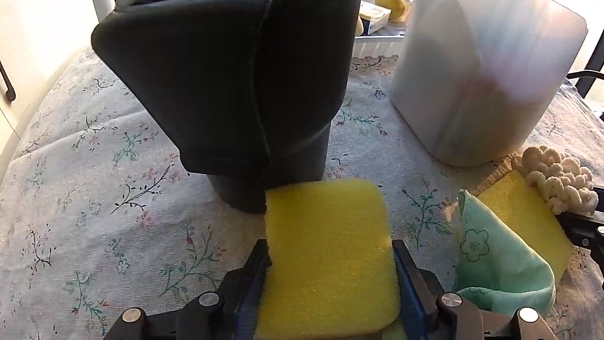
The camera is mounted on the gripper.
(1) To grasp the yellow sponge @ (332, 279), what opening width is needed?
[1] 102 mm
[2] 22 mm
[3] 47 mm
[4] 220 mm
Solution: 3
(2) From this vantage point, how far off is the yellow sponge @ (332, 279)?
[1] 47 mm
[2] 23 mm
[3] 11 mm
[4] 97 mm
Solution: 4
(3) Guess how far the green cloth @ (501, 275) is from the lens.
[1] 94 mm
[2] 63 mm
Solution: 1
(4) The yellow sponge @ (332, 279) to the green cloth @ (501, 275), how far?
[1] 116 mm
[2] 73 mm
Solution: 2
